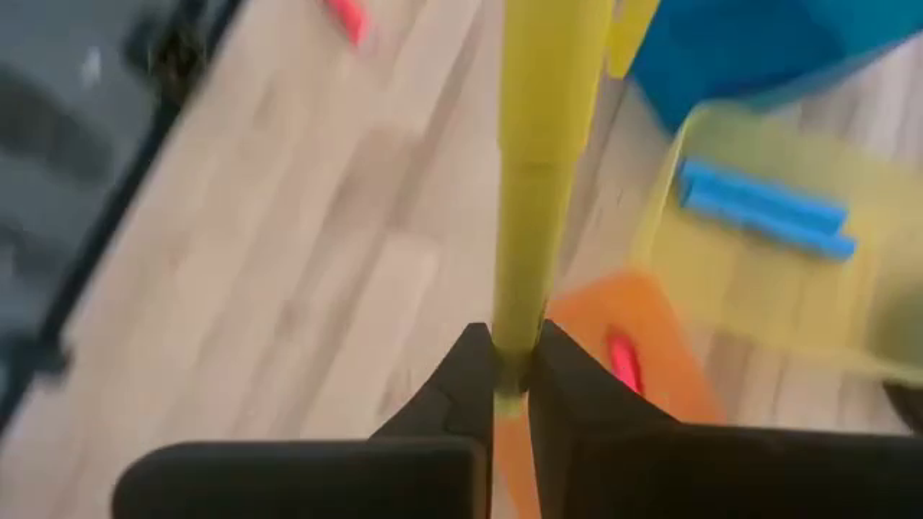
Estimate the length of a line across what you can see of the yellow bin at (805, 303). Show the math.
Actual size ≈ 14.0 cm
Opposite edges: (767, 345), (837, 141)
Apparent size = √((837 - 767)² + (345 - 141)²) = 216 px
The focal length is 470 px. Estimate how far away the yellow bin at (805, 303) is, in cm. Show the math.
Distance = focal length × actual size / apparent size = 470 × 14.0 / 216 = 30.5 cm
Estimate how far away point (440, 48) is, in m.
0.391
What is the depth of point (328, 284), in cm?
34.9
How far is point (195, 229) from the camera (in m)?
0.363
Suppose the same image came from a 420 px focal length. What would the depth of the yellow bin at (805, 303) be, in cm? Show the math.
Distance = focal length × actual size / apparent size = 420 × 14.0 / 216 = 27.2 cm
